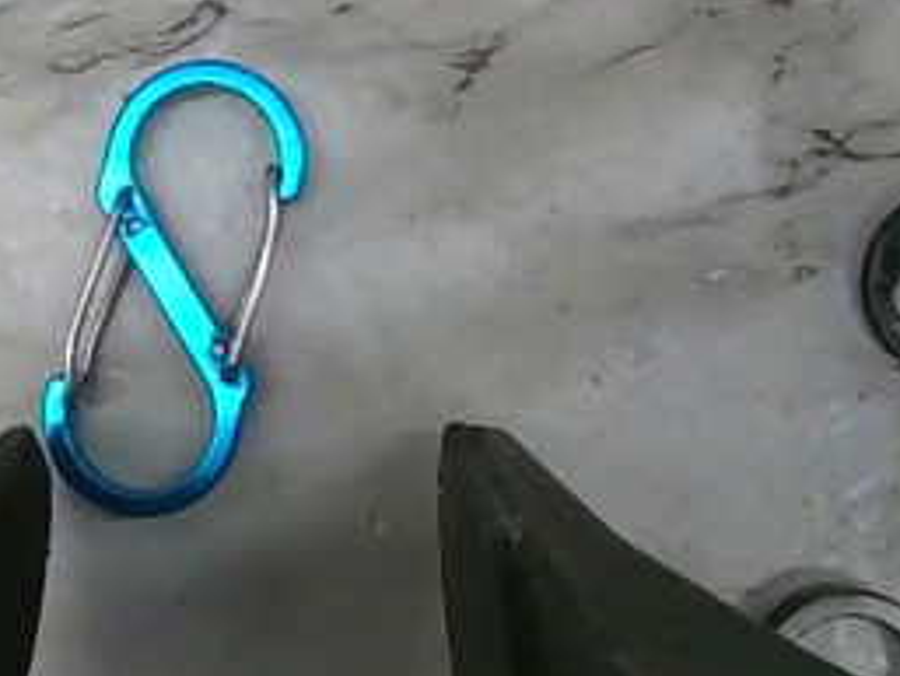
Operator: Horizontally speaking, does the blue clip need to move left or right to be in the middle of the image?
Robot: Right
Operator: Would the gripper, opening to 3 cm, be too small for the blue clip? (Y/N)
Robot: N
